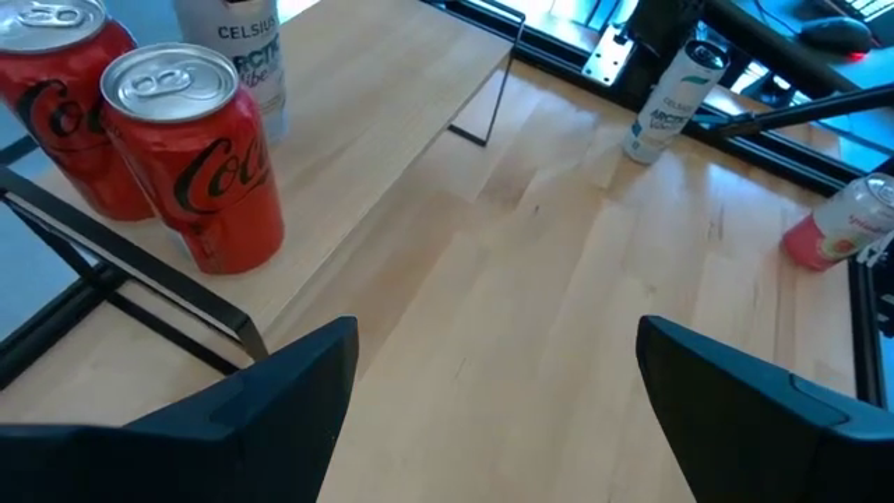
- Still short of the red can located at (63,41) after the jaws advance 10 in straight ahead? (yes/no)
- no
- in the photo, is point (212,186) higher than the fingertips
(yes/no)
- yes
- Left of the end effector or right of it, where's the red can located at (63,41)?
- left
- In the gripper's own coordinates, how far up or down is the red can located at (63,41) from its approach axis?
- 3.1 in up
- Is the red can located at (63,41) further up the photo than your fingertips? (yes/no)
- yes
